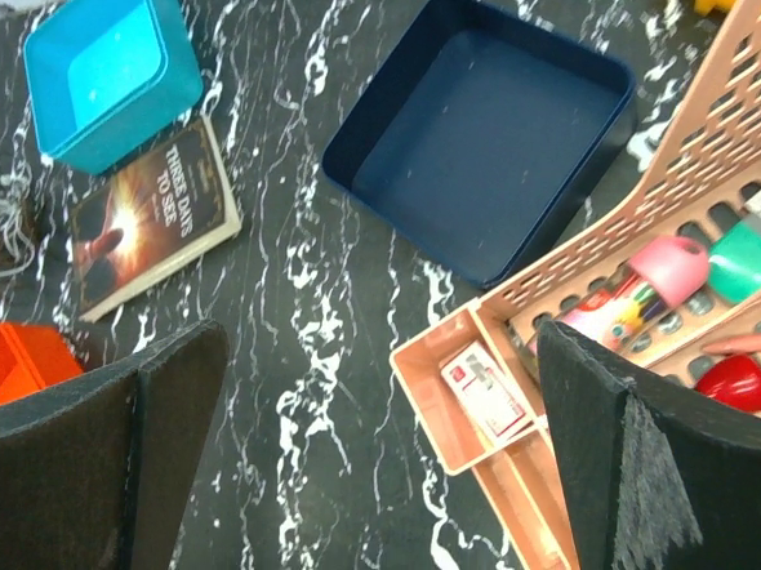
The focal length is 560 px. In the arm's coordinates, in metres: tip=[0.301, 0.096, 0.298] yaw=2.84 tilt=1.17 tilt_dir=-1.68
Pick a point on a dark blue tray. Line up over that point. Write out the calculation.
Dark blue tray: pixel (480, 138)
Going straight down, the gripper lands at: (557, 381)
Offset right in the picture: about -0.047 m
Offset up in the picture: about 0.198 m
Picture right, in the arm's axes = (cos(yaw), sin(yaw)) = (cos(2.84), sin(2.84)) = (-0.955, 0.297)
Picture up, in the arm's axes = (-sin(yaw), cos(yaw)) = (-0.297, -0.955)
Move = offset right * picture right + offset up * picture up = -0.047 * (-0.955, 0.297) + 0.198 * (-0.297, -0.955) = (-0.014, -0.203) m
Target = tip + move = (0.301, 0.096) + (-0.014, -0.203) = (0.287, -0.107) m
Length of the move = sqrt((-0.014)^2 + (-0.203)^2) = 0.203 m
Lined up before the move (within 0.02 m)? 0.203 >= 0.02, so no
